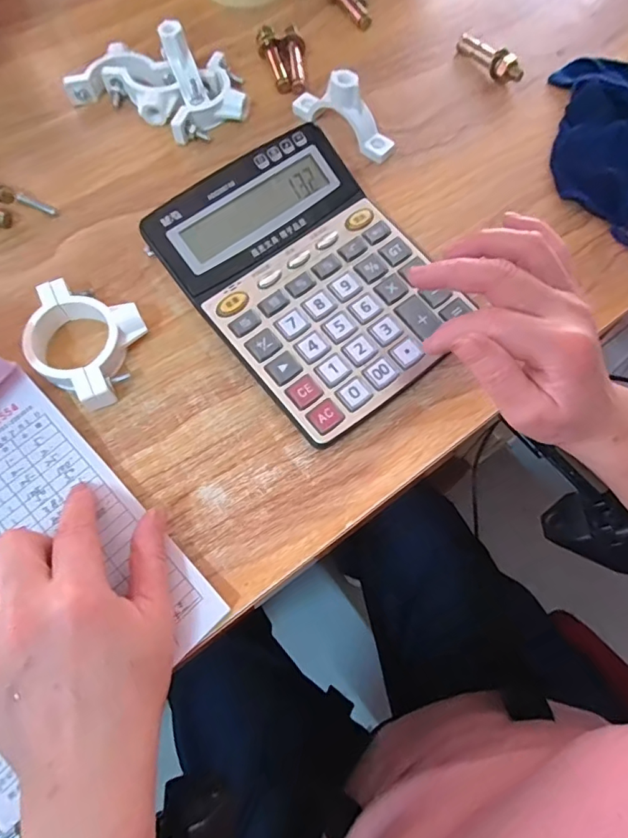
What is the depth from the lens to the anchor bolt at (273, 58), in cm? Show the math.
Edge pixels: (263, 25), (282, 93)
Physical span across the view ~ 5.8 cm
Span in pixels = sqrt((282 - 263)**2 + (93 - 25)**2) = 71 px
Focal length ~ 490 px
Distance from the camera = focal length * physical span / span in pixels = 490 * 5.8 / 71 = 40.0 cm
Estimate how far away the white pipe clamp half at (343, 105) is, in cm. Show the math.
Edge pixels: (299, 95), (393, 150)
Physical span across the view ~ 8.2 cm
Span in pixels = sqrt((393 - 299)**2 + (150 - 95)**2) = 109 px
Distance from the camera = focal length * physical span / span in pixels = 490 * 8.2 / 109 = 36.9 cm
